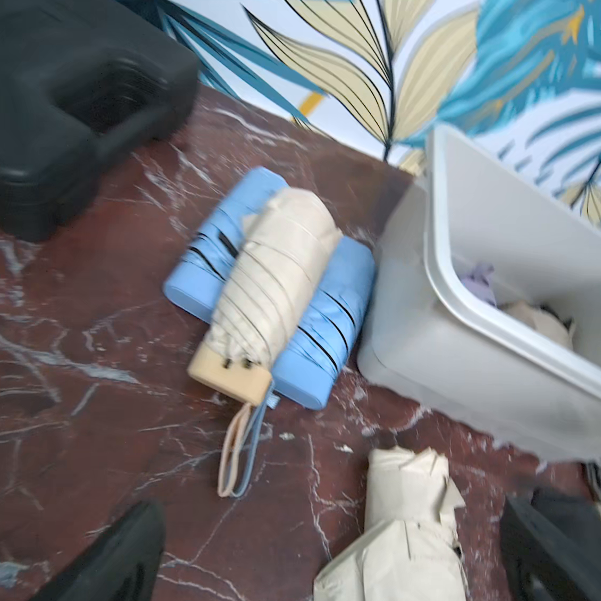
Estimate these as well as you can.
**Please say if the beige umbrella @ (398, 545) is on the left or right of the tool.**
Right.

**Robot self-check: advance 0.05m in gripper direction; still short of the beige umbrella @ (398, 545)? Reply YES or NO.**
YES.

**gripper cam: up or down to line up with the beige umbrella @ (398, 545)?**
Down.

